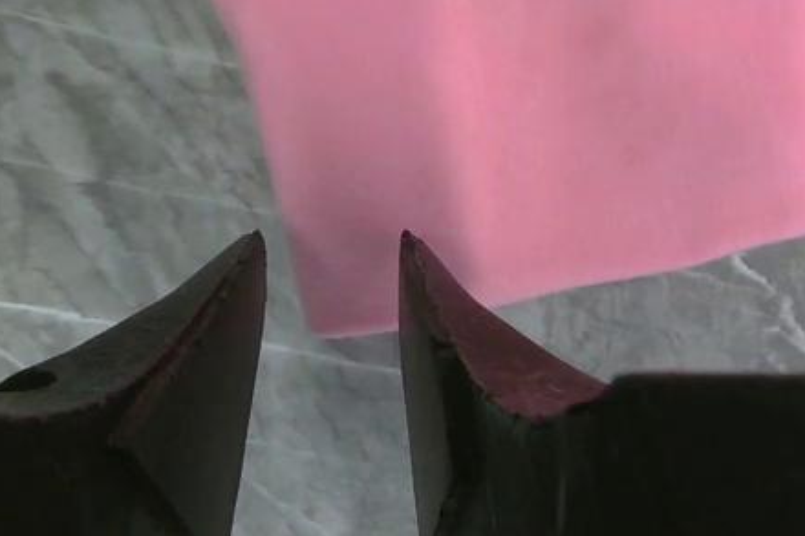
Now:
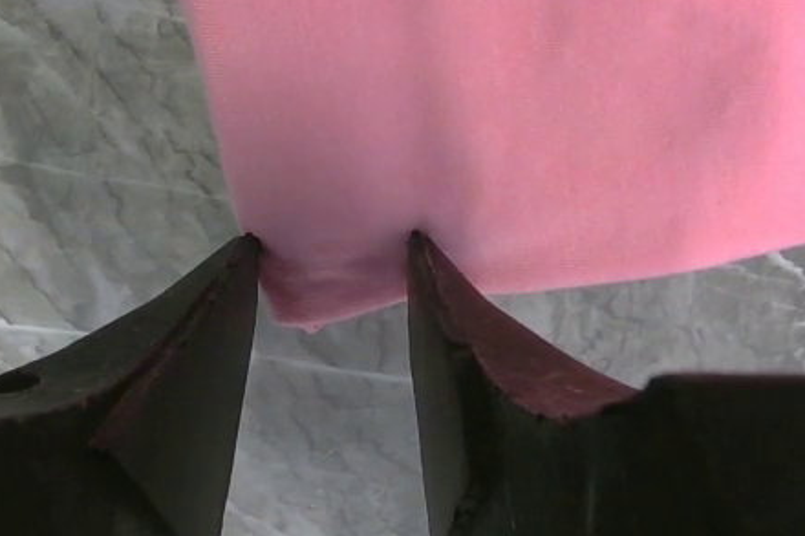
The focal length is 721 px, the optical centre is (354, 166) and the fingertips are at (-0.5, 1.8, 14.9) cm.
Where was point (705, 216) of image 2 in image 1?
[665, 224]
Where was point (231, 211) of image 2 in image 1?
[267, 222]
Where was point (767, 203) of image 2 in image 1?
[718, 211]
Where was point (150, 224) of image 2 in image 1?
[201, 232]
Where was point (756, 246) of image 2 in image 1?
[713, 249]
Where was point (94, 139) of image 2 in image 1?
[158, 162]
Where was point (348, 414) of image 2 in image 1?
[368, 406]
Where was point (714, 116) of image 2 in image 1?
[667, 135]
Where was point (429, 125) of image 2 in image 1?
[435, 147]
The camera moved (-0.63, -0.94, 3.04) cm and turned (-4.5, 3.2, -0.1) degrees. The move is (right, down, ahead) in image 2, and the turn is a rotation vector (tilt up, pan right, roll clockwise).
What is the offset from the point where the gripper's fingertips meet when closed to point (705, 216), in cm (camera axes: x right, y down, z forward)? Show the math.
In image 1: (665, 224)
Lens distortion: small
Without the rotation = (665, 224) rotated by (4.5, -3.2, 0.1) degrees = (617, 167)
Parallax in x = 617 - 705 = -88 px
Pixels from centre = 617 - 354 = 263 px
Depth = (focal length · move right - pixels from centre · move ahead) / parallax = (721 · (-0.63) - 263 · 3.04) / (-88) = (-454.23 - 799.52) / (-88) = -1253.75 / (-88) = 14.2 cm
Right of the camera = (x - centre x) · depth / focal length = (705 - 354) · 14.2 / 721 = 6.9 cm
Down from the camera = (y - centre y) · depth / focal length = (216 - 166) · 14.2 / 721 = 1.0 cm
From the fingertips = (right, down, depth) - fingertips = (6.9, 1.0, 14.2) - (-0.5, 1.8, 14.9) = (7.4, -0.8, -0.7) cm
Would the fingertips close on that exact spot? no
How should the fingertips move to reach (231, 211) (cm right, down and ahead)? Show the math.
In image 1: (267, 222)
Lens distortion: small
Without the rotation = (267, 222) rotated by (4.5, -3.2, 0.1) degrees = (226, 165)
Parallax in y = 165 - 211 = -46 px
Pixels from centre = 165 - 166 = -1 px
Depth = (focal length · move down - pixels from centre · move ahead) / parallax = (721 · (-0.94) - (-1) · 3.04) / (-46) = (-677.74 - (-3.04)) / (-46) = -674.7 / (-46) = 14.7 cm
Right of the camera = (x - centre x) · depth / focal length = (231 - 354) · 14.7 / 721 = -2.5 cm
Down from the camera = (y - centre y) · depth / focal length = (211 - 166) · 14.7 / 721 = 0.9 cm
From the fingertips = (right, down, depth) - fingertips = (-2.5, 0.9, 14.7) - (-0.5, 1.8, 14.9) = (-2.0, -0.9, -0.2) cm
Would the fingertips close on that exact spot? maybe
